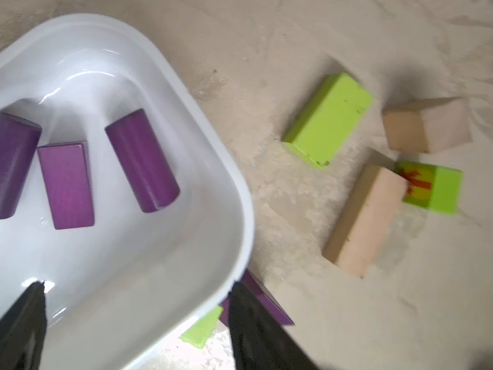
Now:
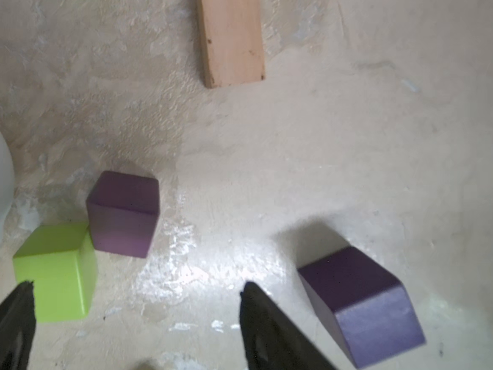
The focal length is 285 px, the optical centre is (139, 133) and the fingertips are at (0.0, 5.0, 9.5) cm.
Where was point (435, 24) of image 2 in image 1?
[444, 304]
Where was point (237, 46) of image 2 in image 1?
[359, 253]
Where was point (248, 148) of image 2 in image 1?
[322, 303]
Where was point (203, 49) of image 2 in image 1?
[338, 238]
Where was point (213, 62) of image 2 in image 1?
[343, 252]
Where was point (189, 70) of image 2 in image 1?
[319, 239]
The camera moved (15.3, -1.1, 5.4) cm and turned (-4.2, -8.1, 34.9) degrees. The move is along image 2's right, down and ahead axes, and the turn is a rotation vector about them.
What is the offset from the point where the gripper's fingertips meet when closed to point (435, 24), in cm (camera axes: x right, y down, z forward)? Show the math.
Match in image 1: (444, 304)
Lens distortion: small
With the camera's turn undone = (444, 304) rotated by (4.2, 8.1, -34.9) degrees = (588, 57)
Shift in x = 588 − 435 = 153 px
Pixels from centre = 588 − 139 = 449 px
Depth = (focal length × move right − pixels from centre × move ahead) ÷ shift = (285 × 15.3 − 449 × 5.4) ÷ 153 = (4360.5 − 2424.6) ÷ 153 = 1935.9 ÷ 153 = 12.7 cm
Right of the camera ≈ 13.3 cm
Down from the camera ≈ -4.5 cm
From the fingertips = (right, down, depth) − fingertips = (13.3, -4.5, 12.7) − (0.0, 5.0, 9.5) = (13.3, -9.5, 3.2) cm
If I closed now, would that point be between the fingertips? no
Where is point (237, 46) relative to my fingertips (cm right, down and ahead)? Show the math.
Match in image 1: (359, 253)
Lens distortion: small
With the camera's turn undone = (359, 253) rotated by (4.2, 8.1, -34.9) degrees = (456, 68)
Shift in x = 456 − 237 = 219 px
Pixels from centre = 456 − 139 = 317 px
Depth = (focal length × move right − pixels from centre × move ahead) ÷ shift = (285 × 15.3 − 317 × 5.4) ÷ 219 = (4360.5 − 1711.8) ÷ 219 = 2648.7 ÷ 219 = 12.1 cm
Right of the camera ≈ 4.2 cm
Down from the camera ≈ -3.4 cm
From the fingertips = (right, down, depth) − fingertips = (4.2, -3.4, 12.1) − (0.0, 5.0, 9.5) = (4.2, -8.4, 2.6) cm
If I closed now, would that point be between the fingertips? no
